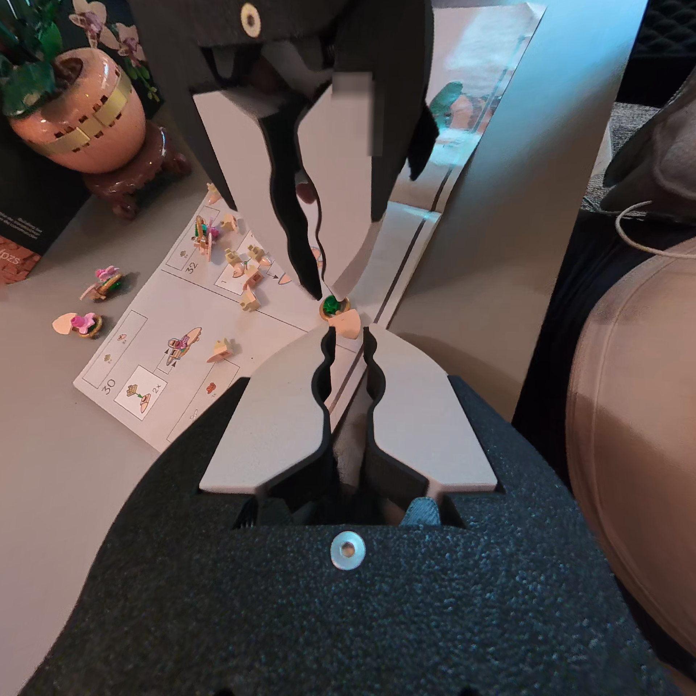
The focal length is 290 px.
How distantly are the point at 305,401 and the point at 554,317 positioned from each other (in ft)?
0.74

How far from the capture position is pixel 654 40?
0.22 m

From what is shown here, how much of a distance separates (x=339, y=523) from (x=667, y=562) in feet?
0.55

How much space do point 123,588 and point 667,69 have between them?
420 millimetres

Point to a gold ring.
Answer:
(327, 309)

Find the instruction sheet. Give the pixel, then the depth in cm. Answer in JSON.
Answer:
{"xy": [158, 361], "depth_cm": 18.9}

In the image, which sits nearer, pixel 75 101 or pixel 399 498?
pixel 399 498

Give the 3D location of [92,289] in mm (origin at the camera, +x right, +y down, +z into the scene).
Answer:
(-183, -42, 209)

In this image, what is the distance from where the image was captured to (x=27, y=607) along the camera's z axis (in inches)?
6.07

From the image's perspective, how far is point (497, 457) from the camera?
69 mm

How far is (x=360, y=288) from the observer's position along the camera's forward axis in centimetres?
17.3

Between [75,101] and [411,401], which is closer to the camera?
[411,401]

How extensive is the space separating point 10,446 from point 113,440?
0.08 metres

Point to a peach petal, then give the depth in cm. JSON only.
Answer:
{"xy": [347, 324], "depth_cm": 16.2}

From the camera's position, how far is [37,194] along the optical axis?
0.778 feet

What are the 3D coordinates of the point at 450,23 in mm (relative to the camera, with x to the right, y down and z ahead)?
(81, -257, 231)

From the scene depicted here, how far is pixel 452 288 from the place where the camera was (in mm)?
160

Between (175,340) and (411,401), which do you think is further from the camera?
(175,340)

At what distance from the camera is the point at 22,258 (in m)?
0.24

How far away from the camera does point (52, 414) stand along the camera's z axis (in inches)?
7.64
